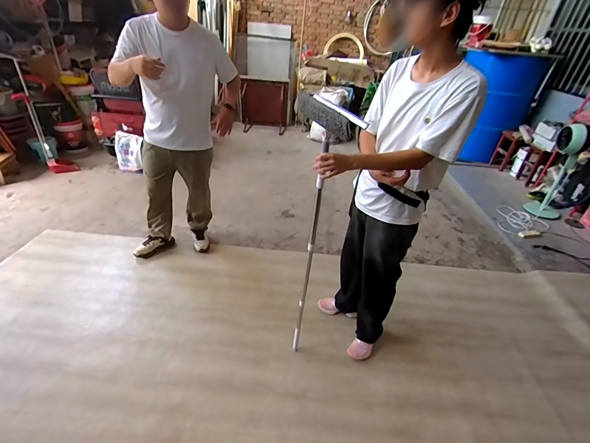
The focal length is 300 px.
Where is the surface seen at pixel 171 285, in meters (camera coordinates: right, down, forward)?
(-0.851, 0.447, 2.106)

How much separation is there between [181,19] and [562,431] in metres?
2.875

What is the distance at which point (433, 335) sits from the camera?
1938mm

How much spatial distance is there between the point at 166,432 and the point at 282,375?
572 mm

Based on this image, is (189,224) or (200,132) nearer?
(200,132)

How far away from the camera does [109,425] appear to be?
1.371 m

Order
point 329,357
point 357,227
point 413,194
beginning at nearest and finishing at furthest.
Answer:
point 413,194 → point 357,227 → point 329,357

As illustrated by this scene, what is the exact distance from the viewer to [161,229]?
7.576ft

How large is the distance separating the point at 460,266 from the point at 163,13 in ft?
9.021

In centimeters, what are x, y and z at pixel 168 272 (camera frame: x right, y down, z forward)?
(-92.9, 37.4, 224.4)

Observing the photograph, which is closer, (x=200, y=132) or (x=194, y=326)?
(x=194, y=326)

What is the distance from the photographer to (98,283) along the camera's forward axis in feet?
6.802

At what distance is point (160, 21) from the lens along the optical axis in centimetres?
168.1

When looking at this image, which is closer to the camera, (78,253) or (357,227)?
(357,227)

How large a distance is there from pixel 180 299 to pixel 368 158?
5.112 ft

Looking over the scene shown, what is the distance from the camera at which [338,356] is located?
1744 mm

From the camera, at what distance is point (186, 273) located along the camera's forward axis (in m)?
2.241

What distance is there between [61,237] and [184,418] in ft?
5.932

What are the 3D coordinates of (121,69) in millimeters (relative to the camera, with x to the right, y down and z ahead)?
(-869, -761, 1537)

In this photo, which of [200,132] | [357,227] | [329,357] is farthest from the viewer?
[200,132]

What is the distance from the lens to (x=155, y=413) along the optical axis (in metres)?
1.406

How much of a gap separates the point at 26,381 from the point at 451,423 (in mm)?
2096

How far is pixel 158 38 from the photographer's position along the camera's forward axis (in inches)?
65.55
